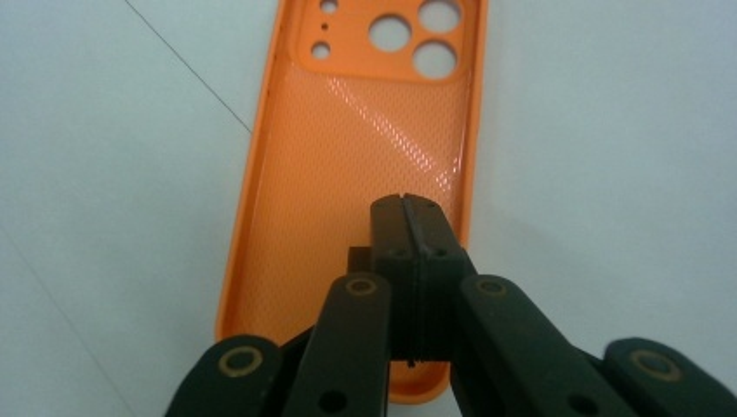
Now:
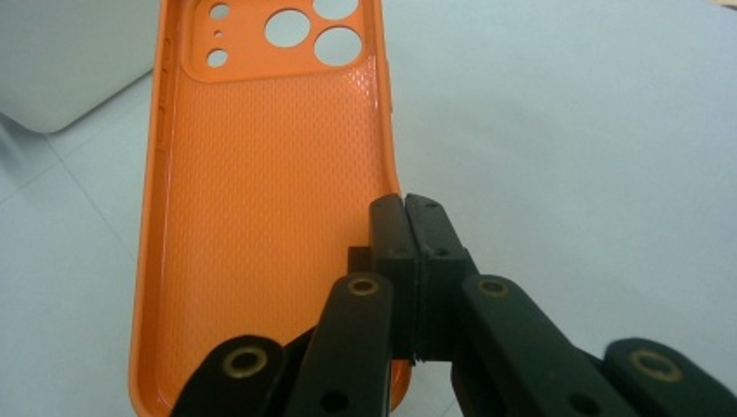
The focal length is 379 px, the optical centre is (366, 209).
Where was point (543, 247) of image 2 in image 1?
[610, 207]
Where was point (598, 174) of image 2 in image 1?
[716, 93]
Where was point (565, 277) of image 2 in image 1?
[639, 257]
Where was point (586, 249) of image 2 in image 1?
[678, 215]
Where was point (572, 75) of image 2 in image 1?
out of view
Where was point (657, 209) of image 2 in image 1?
out of view
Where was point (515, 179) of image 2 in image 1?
[580, 91]
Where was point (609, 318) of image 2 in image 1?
[697, 328]
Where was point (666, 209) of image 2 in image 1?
out of view
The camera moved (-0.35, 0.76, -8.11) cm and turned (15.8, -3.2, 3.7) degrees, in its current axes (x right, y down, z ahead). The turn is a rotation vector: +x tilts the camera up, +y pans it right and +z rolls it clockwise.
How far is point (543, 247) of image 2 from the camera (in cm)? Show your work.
Same point in image 1: (610, 207)
Lens distortion: small
Corrected for the turn = (610, 207) rotated by (-15.8, 3.2, -3.7) degrees = (653, 298)
Shift in x = 653 - 543 = 110 px
Pixels from centre = 653 - 366 = 287 px
Depth = (focal length · move right - pixels from centre · move ahead) / shift = (379 · (-0.35) - 287 · (-8.11)) / 110 = (-132.65 - (-2327.57)) / 110 = 2194.92 / 110 = 20.0 cm
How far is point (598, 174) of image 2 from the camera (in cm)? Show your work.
Same point in image 1: (716, 93)
Lens distortion: small
Corrected for the turn = (716, 93) rotated by (-15.8, 3.2, -3.7) degrees = (732, 175)
Shift in x = 732 - 598 = 134 px
Pixels from centre = 732 - 366 = 366 px
Depth = (focal length · move right - pixels from centre · move ahead) / shift = (379 · (-0.35) - 366 · (-8.11)) / 134 = (-132.65 - (-2968.26)) / 134 = 2835.61 / 134 = 21.2 cm
